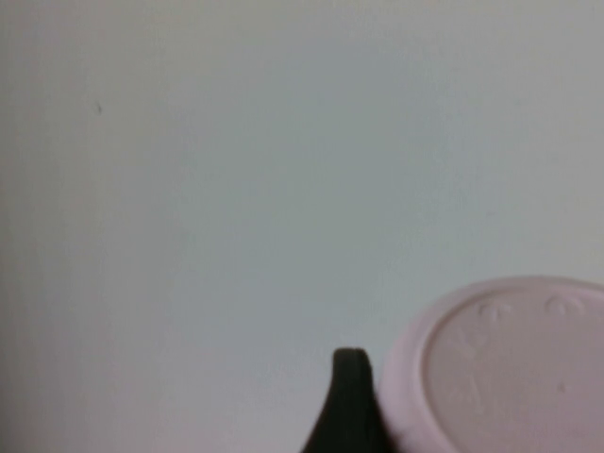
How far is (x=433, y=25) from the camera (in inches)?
14.13

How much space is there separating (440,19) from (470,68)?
3.7 centimetres

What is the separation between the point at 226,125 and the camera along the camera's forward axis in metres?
0.416

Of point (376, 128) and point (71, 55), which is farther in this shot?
point (71, 55)

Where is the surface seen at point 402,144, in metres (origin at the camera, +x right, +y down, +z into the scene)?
(0.070, -0.058, 0.370)

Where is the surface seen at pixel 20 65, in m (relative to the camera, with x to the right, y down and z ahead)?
(-0.234, -0.144, 0.490)

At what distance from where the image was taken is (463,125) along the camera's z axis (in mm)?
355

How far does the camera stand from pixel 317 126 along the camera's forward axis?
390 mm

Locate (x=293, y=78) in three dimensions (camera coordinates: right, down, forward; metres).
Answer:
(0.000, -0.107, 0.395)

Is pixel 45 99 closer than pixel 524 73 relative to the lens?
No

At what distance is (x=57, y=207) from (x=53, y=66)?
117 millimetres

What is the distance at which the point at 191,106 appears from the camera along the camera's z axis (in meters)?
0.427

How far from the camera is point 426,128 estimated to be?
364 millimetres

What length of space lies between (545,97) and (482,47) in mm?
48

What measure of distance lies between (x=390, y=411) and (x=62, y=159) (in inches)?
17.67

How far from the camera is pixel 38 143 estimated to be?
19.16 inches

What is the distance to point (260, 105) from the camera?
405mm

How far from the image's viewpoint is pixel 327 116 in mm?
387

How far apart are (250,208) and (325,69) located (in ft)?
0.359

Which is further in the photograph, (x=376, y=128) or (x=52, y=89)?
(x=52, y=89)

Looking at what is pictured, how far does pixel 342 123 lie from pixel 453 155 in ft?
0.250
